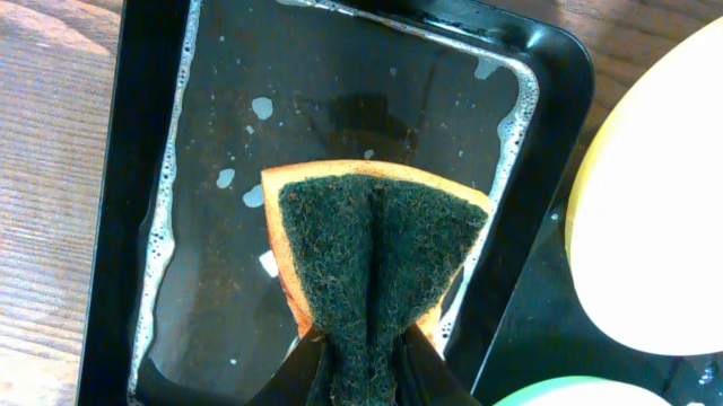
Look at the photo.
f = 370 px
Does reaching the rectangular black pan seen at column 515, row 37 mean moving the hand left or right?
right
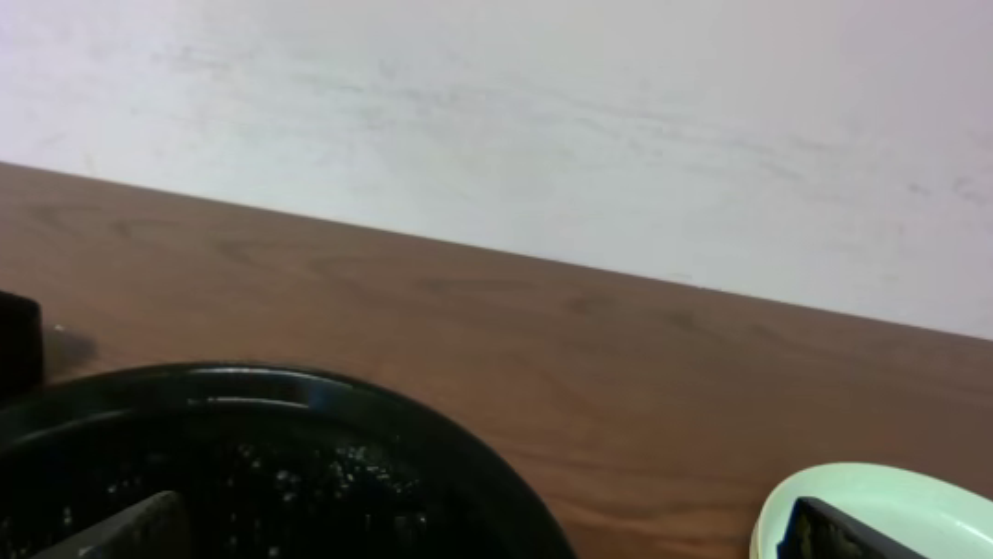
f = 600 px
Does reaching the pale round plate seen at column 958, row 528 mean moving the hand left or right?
right
